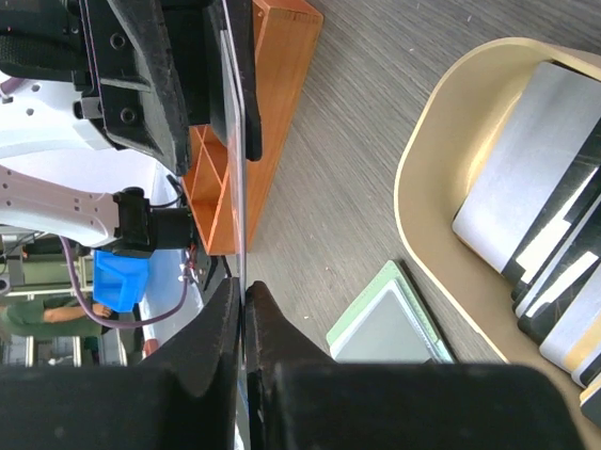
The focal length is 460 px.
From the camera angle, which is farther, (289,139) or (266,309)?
(289,139)

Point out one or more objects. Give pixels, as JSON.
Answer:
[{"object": "card", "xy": [231, 129]}]

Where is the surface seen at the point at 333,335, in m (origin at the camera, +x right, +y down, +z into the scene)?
(0.025, 0.085, 0.357)

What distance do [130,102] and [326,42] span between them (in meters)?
0.222

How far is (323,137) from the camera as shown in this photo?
1.233ft

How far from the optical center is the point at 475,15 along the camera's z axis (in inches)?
9.69

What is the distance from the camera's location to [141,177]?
95.0 centimetres

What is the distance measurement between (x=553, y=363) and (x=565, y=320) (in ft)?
0.060

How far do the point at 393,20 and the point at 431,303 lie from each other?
0.178 m

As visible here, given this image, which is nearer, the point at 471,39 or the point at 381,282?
the point at 471,39

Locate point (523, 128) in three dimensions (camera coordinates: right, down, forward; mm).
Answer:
(94, -41, 208)

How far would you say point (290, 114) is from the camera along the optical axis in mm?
418

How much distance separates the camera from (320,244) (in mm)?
383

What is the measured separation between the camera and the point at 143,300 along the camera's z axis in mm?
1096

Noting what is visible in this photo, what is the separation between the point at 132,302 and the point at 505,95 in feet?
3.243

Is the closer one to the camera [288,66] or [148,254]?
[288,66]

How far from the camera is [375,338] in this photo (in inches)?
12.18

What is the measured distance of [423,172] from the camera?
0.767 ft
